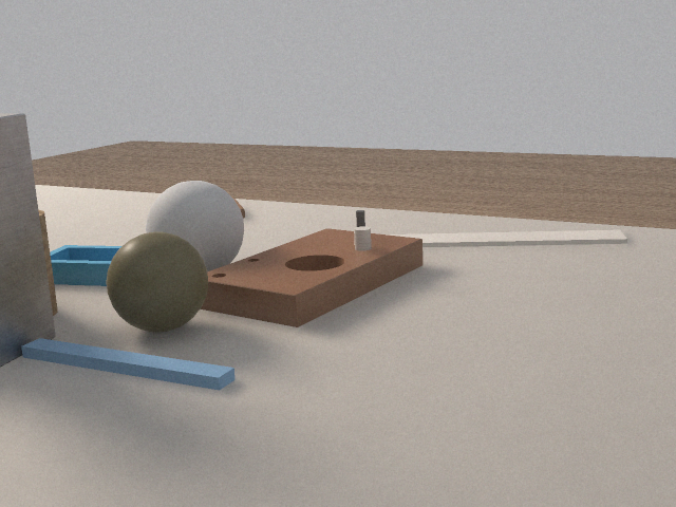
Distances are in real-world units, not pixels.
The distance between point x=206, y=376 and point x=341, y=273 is 140 mm.
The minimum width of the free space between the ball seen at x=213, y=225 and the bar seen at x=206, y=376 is 120 mm.
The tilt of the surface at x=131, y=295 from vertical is 1°.
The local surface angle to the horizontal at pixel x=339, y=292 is 90°.
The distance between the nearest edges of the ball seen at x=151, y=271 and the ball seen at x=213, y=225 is 49 mm.
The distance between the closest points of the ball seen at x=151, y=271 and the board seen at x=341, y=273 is 11 mm.
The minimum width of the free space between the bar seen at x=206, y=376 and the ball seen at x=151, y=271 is 26 mm.
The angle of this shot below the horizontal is 15°.
